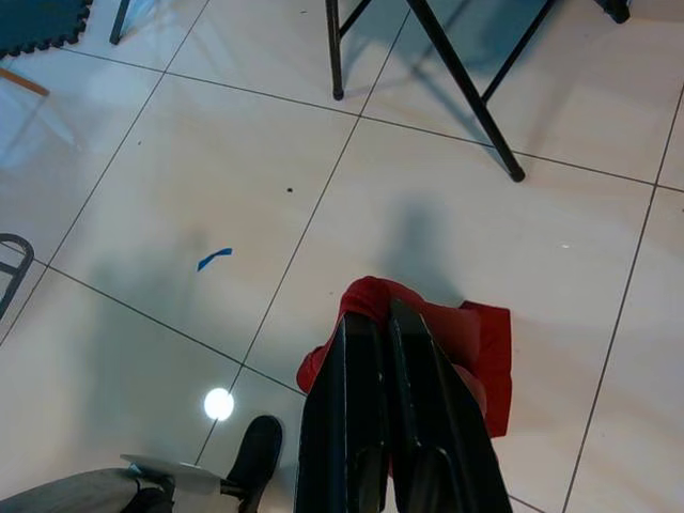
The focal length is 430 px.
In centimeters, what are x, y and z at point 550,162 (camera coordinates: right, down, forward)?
(37.8, -16.4, 76.7)

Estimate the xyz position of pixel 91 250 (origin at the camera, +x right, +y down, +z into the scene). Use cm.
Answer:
(-56.7, -0.8, 97.4)

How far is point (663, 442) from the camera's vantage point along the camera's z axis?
601 mm

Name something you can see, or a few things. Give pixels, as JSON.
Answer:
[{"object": "red cloth", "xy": [477, 353]}]

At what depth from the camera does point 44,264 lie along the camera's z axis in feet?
3.263

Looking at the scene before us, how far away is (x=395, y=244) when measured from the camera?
79.8cm

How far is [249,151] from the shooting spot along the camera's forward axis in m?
0.952

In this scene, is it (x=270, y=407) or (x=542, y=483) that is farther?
(x=270, y=407)

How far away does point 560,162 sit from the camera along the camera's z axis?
76.3 cm

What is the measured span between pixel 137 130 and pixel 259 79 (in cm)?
32.7

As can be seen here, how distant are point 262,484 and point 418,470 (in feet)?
2.416

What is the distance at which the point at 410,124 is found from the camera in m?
0.871

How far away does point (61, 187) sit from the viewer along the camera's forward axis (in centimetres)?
105.1

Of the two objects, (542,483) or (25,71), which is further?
(25,71)

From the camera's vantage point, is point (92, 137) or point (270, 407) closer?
point (270, 407)

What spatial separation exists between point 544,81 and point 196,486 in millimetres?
887

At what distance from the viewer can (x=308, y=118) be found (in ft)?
3.087

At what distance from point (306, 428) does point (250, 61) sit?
1.101 meters
